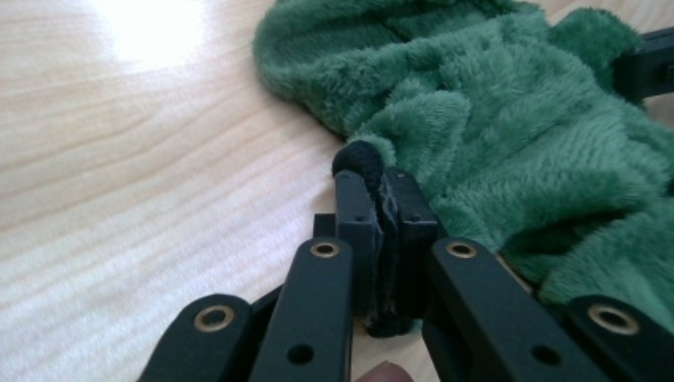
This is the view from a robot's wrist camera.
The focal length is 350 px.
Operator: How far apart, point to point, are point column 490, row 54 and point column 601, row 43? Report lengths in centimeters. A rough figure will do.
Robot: around 7 cm
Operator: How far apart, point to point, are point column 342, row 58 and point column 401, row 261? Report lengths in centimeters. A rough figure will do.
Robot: around 8 cm
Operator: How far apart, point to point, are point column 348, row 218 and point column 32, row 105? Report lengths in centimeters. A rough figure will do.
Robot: around 11 cm
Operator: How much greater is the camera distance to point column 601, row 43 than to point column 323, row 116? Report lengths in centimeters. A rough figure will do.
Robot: around 3 cm
